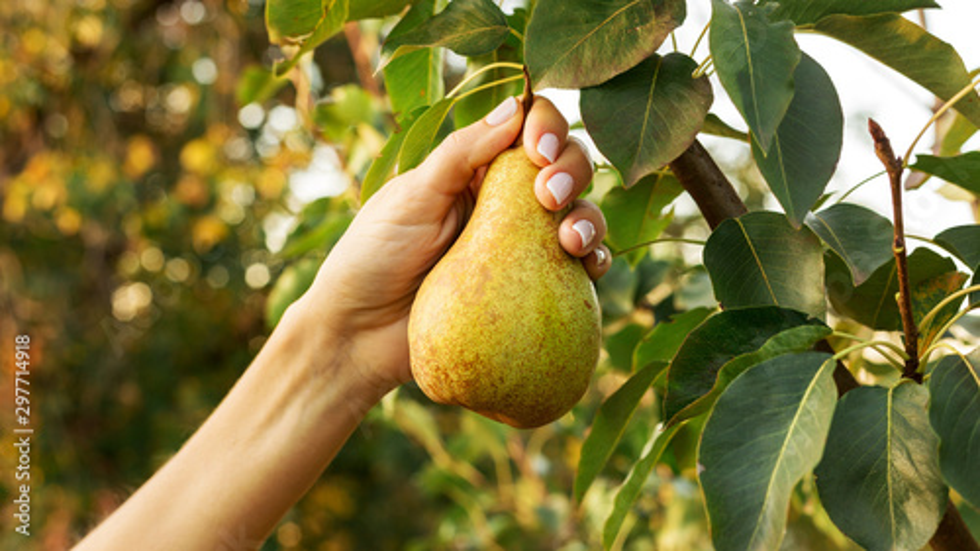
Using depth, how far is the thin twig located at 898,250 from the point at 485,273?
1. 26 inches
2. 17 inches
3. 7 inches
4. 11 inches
3
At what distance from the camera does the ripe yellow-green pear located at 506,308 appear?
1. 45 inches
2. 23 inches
2
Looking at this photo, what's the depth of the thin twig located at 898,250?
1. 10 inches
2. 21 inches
2
